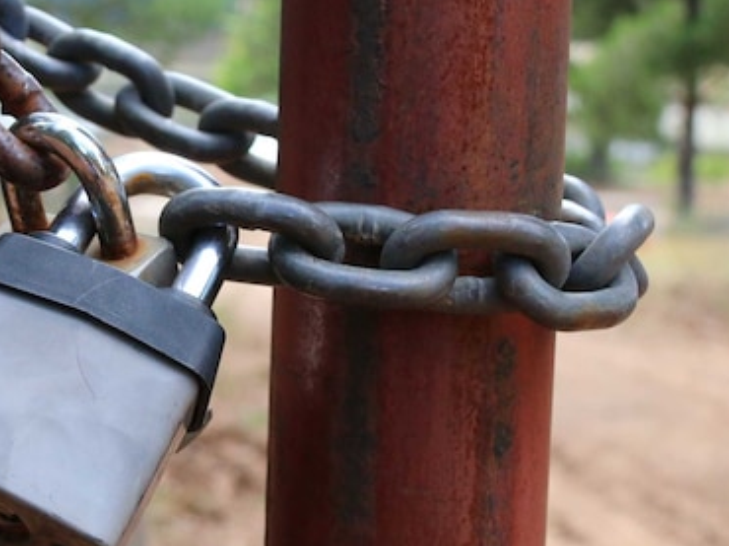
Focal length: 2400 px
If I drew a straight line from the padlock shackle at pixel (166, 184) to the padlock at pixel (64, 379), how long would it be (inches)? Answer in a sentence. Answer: As the crow flies, the padlock shackle at pixel (166, 184) to the padlock at pixel (64, 379) is 3.5 inches.
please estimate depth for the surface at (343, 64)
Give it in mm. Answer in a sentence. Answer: The estimated depth of the surface at (343, 64) from the camera is 597 millimetres.
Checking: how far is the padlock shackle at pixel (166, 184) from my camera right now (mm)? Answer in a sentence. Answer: Along the camera's viewing axis, the padlock shackle at pixel (166, 184) is 624 millimetres out.
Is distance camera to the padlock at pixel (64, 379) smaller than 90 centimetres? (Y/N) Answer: Y
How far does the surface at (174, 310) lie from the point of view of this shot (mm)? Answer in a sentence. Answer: The surface at (174, 310) appears at a camera distance of 565 millimetres.
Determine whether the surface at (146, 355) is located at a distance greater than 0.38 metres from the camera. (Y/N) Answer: Y
